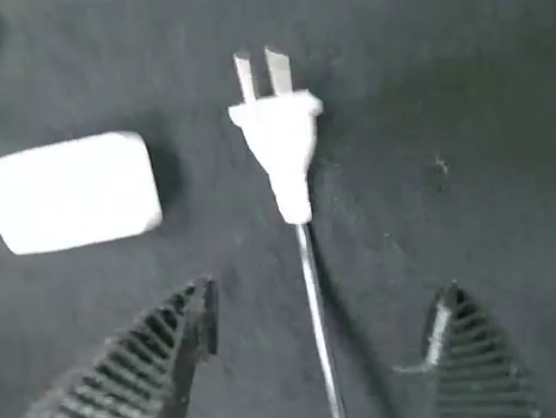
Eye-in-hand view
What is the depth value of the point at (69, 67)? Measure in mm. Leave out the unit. 181
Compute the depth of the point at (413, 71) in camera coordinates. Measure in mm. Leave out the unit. 165
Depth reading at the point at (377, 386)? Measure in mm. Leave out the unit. 184
